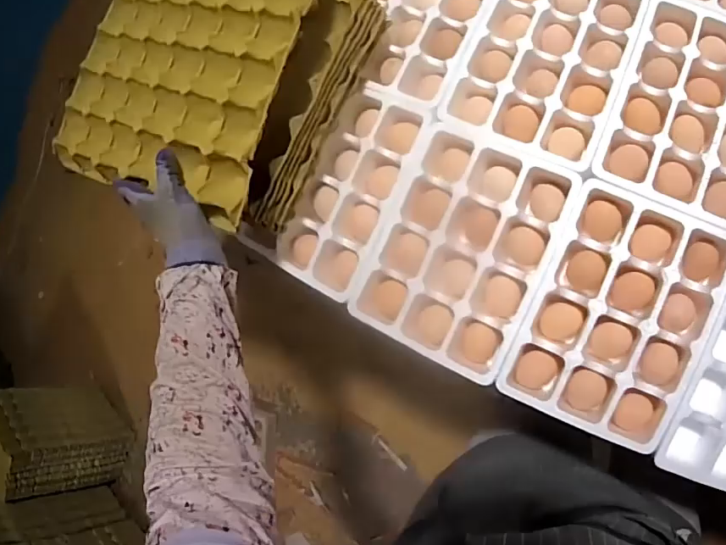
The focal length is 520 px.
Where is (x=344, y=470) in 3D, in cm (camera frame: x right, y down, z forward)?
(-7.0, 60.3, 150.3)

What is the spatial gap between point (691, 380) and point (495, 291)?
239 millimetres

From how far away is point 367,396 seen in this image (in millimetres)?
1512

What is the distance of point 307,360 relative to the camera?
5.163ft

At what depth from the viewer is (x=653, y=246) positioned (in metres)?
0.50

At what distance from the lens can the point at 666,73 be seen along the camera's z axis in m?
0.48

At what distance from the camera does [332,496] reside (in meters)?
1.53

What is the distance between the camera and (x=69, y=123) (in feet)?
1.81

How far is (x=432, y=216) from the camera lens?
1.927ft

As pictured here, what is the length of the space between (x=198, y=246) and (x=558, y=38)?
0.46 metres

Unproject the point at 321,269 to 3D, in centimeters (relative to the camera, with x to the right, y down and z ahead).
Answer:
(-5.0, -0.3, 63.5)

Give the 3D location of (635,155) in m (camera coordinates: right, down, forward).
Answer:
(0.291, -0.119, 0.493)

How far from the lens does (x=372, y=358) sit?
1.50 m

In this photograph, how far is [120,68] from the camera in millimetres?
535
